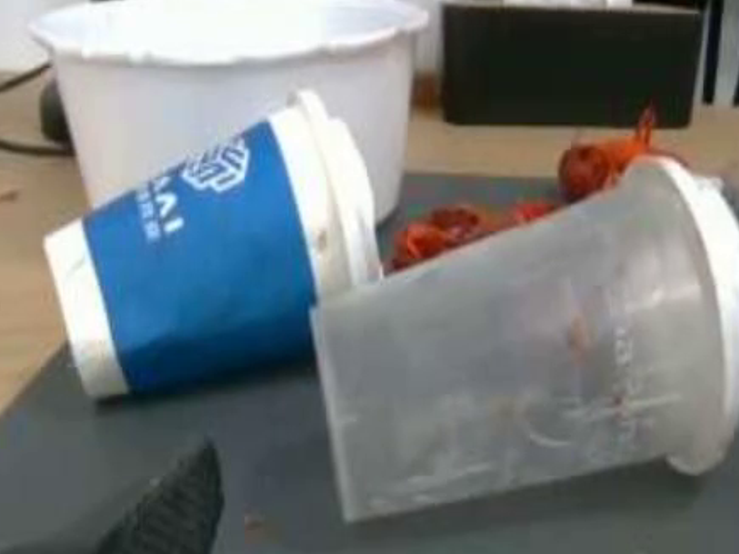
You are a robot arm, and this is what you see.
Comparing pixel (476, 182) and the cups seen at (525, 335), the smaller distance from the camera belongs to the cups seen at (525, 335).
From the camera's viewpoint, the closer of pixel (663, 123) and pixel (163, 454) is pixel (163, 454).
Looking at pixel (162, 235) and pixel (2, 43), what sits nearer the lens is pixel (162, 235).
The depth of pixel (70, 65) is 459 mm.
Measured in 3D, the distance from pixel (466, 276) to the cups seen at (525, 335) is 27 mm.
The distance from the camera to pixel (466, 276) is 279 mm.
